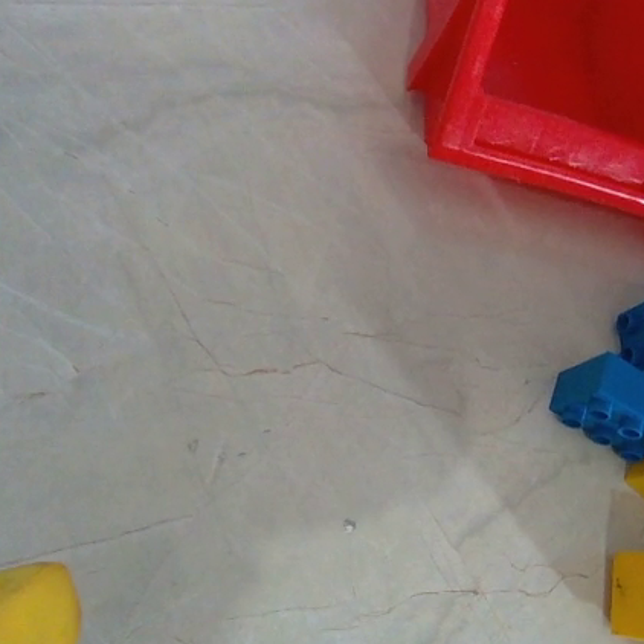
Q1. Would pulling the square blue brick located at column 629, row 412 to the left bring it closer to the centre of the photo?
A1. yes

Q2. With the gripper at the image centre, which of its sides is more likely to bump the square blue brick located at column 629, row 412, right or left?
A2. right

